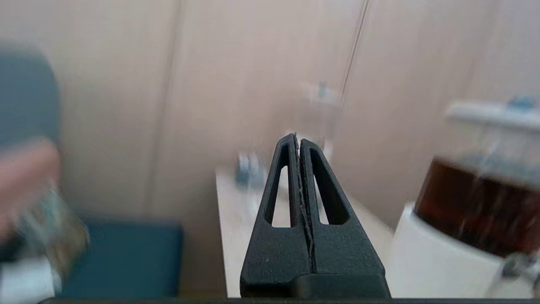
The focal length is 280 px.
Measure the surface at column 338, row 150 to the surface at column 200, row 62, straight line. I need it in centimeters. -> 82.7cm
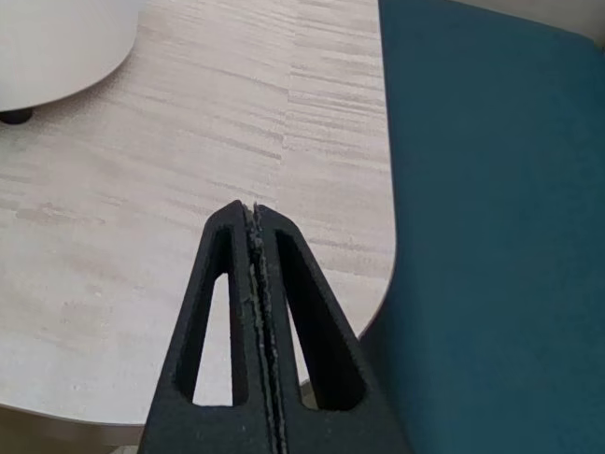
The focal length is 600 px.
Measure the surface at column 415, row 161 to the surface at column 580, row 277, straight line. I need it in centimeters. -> 25.7cm
